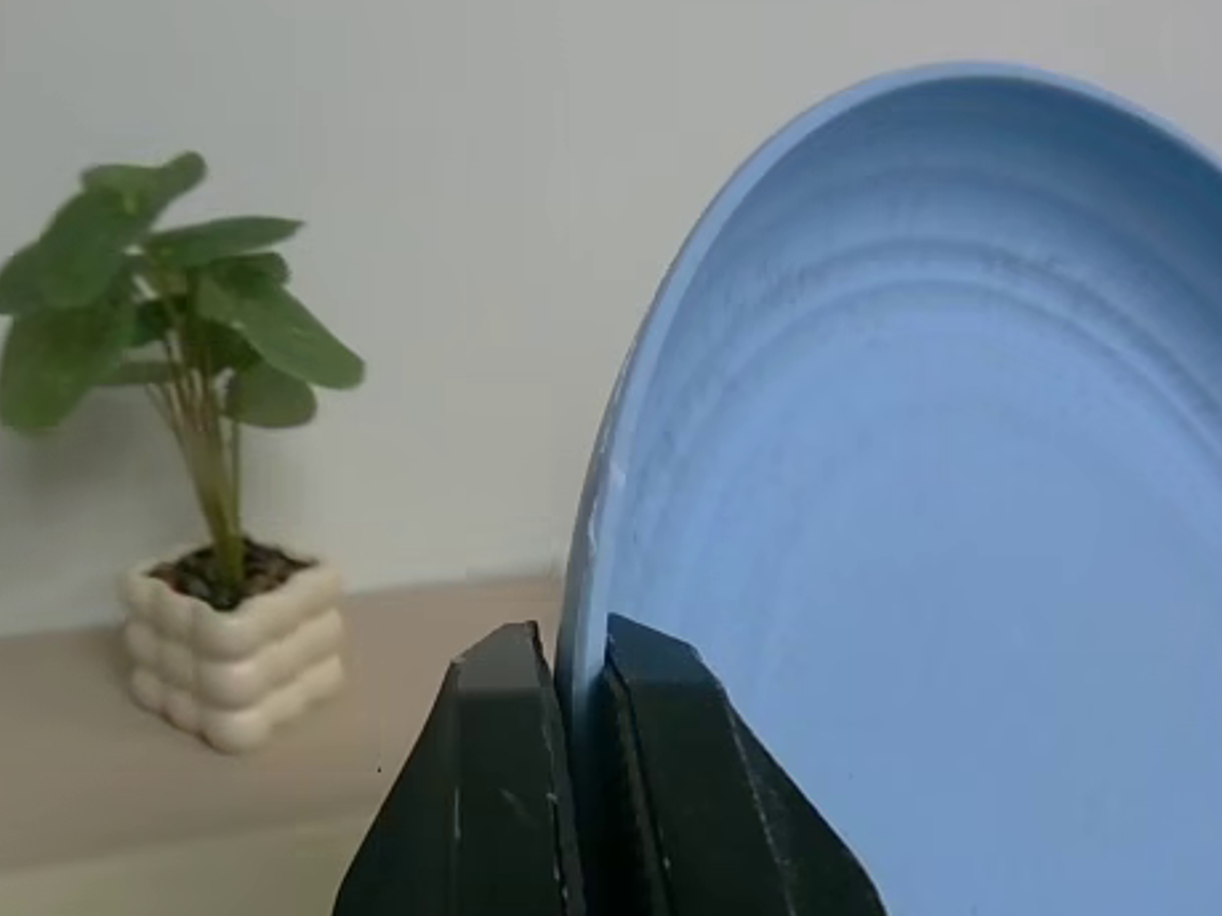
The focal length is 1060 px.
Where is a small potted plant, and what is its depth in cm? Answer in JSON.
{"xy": [121, 299], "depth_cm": 43.3}
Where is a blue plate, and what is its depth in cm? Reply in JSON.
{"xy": [954, 464], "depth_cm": 15.0}
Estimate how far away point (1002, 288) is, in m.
0.160
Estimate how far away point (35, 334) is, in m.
0.448
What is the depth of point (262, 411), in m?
0.514
